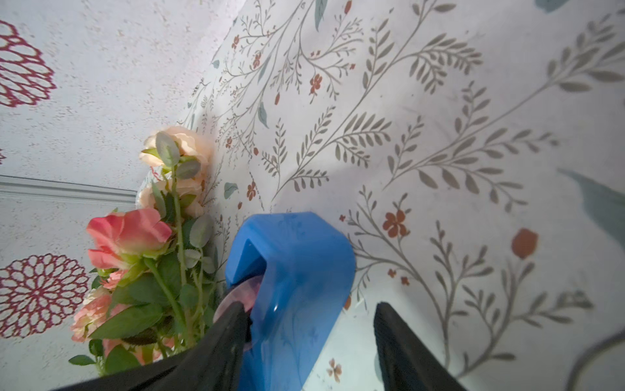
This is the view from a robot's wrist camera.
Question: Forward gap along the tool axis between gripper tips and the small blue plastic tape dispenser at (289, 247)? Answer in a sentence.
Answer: The along-axis distance from the fingertips to the small blue plastic tape dispenser at (289, 247) works out to 2.0 centimetres.

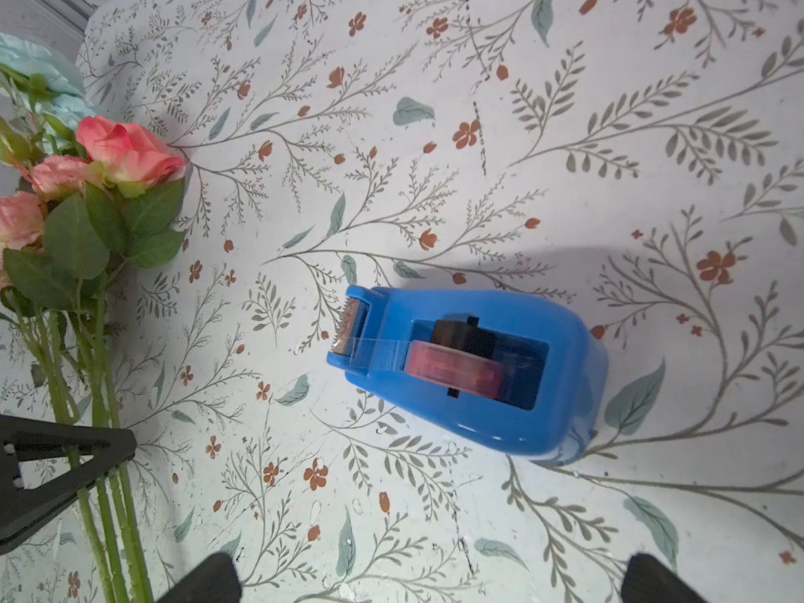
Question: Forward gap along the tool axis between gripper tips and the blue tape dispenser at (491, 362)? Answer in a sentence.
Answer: The along-axis distance from the fingertips to the blue tape dispenser at (491, 362) works out to 6.6 centimetres.

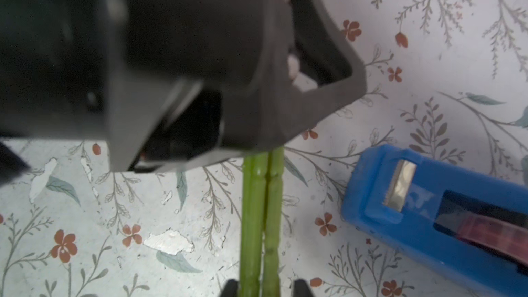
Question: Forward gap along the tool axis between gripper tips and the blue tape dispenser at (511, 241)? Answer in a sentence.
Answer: The along-axis distance from the fingertips to the blue tape dispenser at (511, 241) works out to 1.7 centimetres.

